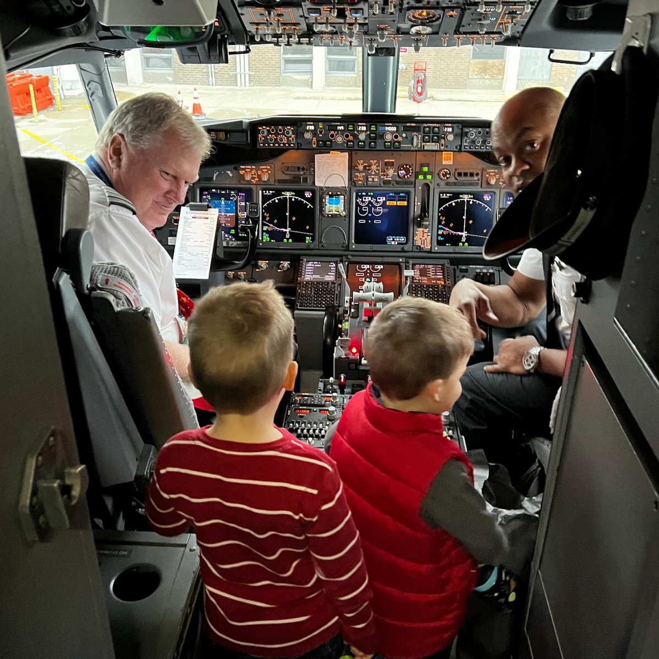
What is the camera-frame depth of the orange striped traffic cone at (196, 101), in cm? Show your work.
Edges: (194, 88), (202, 116)
Real size across the line of sight: about 20.5 cm
Size in the image = sqrt((202 - 194)^2 + (116 - 88)^2) = 29 px
Focal length: about 620 px
Depth = focal length * real size / size in the image = 620 * 20.5 / 29 = 438.3 cm
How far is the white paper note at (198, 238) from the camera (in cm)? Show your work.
Edges: (199, 210), (189, 279)
Real size across the line of sight: about 35.0 cm
Size in the image = sqrt((199 - 189)^2 + (279 - 210)^2) = 70 px
Depth = focal length * real size / size in the image = 620 * 35.0 / 70 = 310.0 cm
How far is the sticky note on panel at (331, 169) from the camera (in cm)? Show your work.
Edges: (332, 151), (332, 187)
Real size across the line of sight: about 20.7 cm
Size in the image = 187 - 151 = 36 px
Depth = focal length * real size / size in the image = 620 * 20.7 / 36 = 356.5 cm
